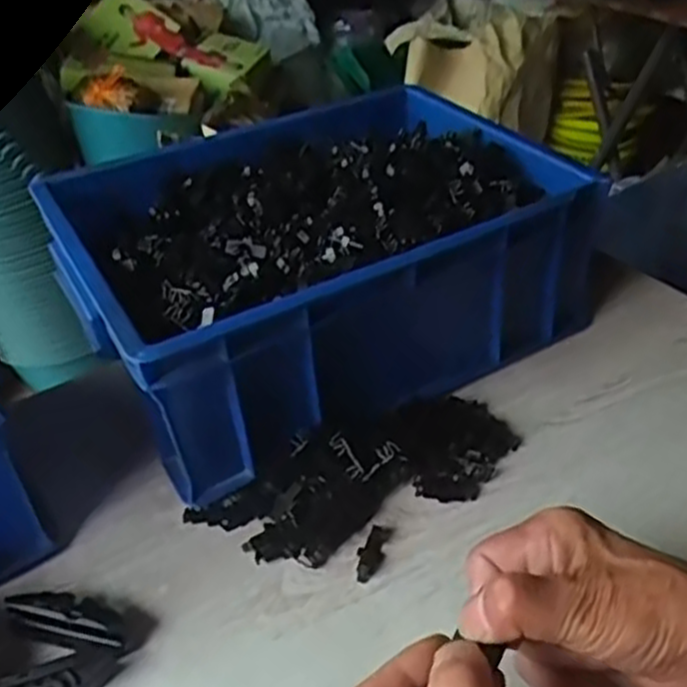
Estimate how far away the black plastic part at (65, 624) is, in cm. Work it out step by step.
Opposite edges: (4, 600), (120, 629)
Actual size ≈ 6.2 cm
Size in the image = sqrt((120 - 4)^2 + (629 - 600)^2) = 120 px
Focal length ≈ 770 px
Depth = focal length * actual size / size in the image = 770 * 6.2 / 120 = 39.8 cm
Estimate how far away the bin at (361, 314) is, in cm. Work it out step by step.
Opposite edges: (141, 393), (602, 176)
Actual size ≈ 37.0 cm
Size in the image = sqrt((602 - 141)^2 + (393 - 176)^2) = 510 px
Depth = focal length * actual size / size in the image = 770 * 37.0 / 510 = 55.9 cm
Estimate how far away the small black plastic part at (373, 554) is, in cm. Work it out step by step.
Opposite edges: (381, 525), (361, 583)
Actual size ≈ 3.4 cm
Size in the image = sqrt((381 - 361)^2 + (583 - 525)^2) = 61 px
Depth = focal length * actual size / size in the image = 770 * 3.4 / 61 = 42.9 cm
